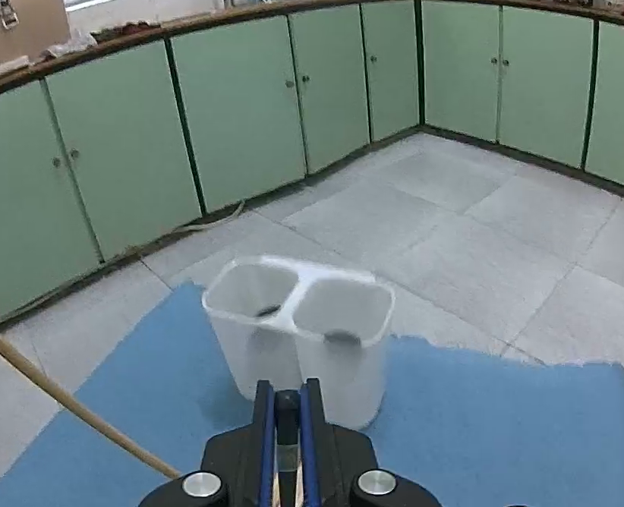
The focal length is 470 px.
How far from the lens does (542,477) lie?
326mm

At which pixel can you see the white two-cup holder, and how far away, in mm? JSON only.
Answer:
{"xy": [308, 333], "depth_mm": 332}

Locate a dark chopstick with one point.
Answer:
(285,497)

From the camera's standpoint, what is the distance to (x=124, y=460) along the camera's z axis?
0.37m

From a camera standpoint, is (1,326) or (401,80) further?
(401,80)

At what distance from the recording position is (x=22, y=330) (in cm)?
133.3

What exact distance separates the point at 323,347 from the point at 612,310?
1235 mm

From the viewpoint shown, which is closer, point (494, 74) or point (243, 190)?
point (243, 190)

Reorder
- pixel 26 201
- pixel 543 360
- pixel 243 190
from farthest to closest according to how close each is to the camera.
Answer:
pixel 243 190
pixel 26 201
pixel 543 360

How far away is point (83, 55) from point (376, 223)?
3.797ft

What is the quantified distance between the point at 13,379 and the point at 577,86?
7.833ft

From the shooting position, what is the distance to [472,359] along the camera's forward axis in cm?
45.4

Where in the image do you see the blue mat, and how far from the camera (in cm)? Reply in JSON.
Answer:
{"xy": [498, 439], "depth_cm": 36.6}

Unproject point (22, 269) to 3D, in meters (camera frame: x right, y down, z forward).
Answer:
(-0.945, 0.046, 1.317)

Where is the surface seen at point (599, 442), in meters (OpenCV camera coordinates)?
(0.267, 0.168, 0.343)

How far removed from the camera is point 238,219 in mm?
1811

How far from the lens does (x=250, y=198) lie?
6.060 feet

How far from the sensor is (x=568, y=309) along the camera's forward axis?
120.9cm

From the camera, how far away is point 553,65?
5.711ft

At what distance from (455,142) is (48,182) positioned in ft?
6.36
